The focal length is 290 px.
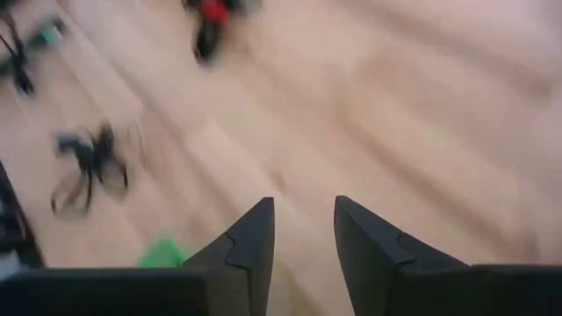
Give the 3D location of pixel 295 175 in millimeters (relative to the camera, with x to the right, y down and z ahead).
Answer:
(16, 15, 272)

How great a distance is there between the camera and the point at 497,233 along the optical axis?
0.216 metres

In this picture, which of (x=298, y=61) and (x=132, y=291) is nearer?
(x=132, y=291)

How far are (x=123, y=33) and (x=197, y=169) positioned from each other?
0.258 metres

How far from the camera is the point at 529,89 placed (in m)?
0.243

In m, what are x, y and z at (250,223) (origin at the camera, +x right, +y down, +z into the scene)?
(-0.008, 0.018, 0.080)

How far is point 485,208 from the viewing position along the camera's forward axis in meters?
0.224

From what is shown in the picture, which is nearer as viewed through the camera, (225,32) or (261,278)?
(261,278)

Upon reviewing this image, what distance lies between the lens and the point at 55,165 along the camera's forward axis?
14.09 inches

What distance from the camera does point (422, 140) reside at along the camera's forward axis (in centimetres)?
25.3

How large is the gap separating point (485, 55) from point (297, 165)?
0.666 feet

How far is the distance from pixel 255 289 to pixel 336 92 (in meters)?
0.254

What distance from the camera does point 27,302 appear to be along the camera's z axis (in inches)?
1.38

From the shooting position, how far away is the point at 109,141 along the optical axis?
0.345 meters

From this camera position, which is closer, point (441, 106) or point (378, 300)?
point (378, 300)

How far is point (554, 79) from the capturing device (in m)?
0.241
